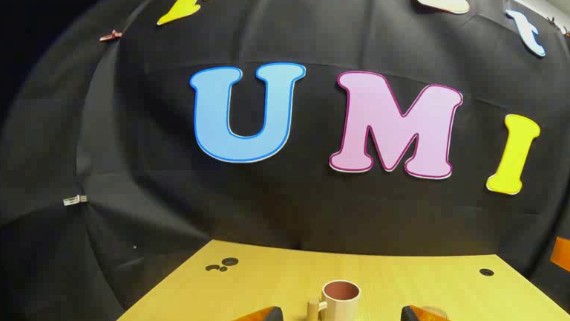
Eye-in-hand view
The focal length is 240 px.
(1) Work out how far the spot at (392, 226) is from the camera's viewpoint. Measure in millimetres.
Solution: 619 mm
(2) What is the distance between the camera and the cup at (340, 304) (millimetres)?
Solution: 346 mm
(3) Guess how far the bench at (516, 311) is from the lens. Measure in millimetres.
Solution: 246 mm
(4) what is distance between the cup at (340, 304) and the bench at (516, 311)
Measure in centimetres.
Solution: 49.1 cm
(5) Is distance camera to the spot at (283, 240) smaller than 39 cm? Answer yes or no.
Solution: no
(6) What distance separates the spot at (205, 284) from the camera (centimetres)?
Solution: 52.6 cm
